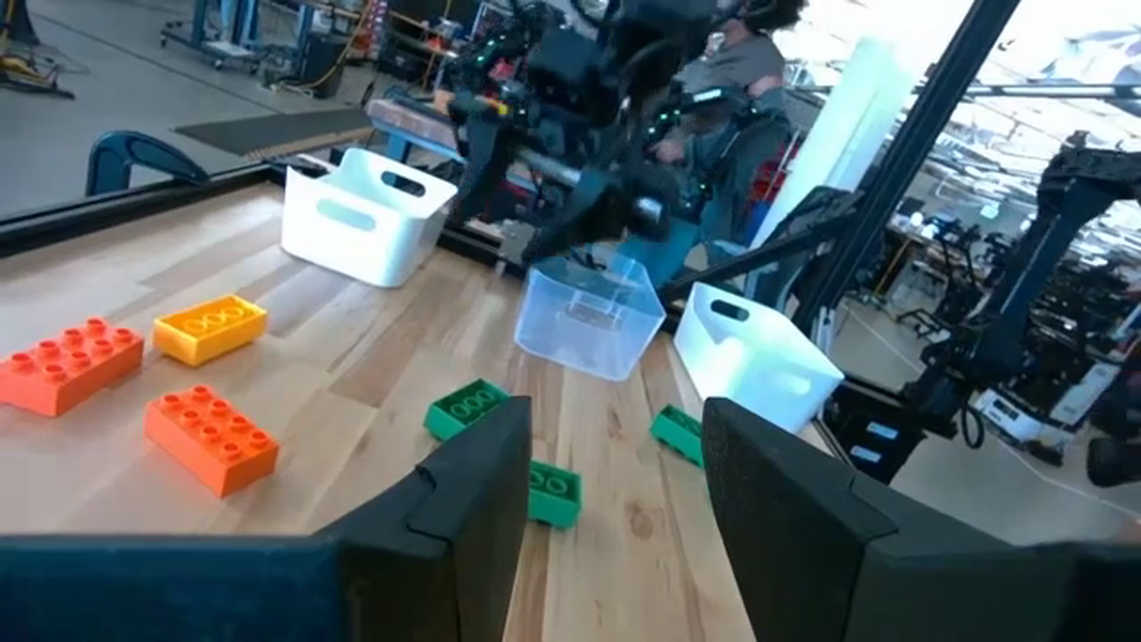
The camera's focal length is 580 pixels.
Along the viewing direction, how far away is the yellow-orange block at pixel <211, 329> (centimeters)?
37.9 cm
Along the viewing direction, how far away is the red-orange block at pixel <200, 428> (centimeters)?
29.6 cm
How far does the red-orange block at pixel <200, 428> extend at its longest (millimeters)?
69 mm
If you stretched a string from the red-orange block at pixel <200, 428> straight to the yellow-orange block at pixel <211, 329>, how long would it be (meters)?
0.108 m
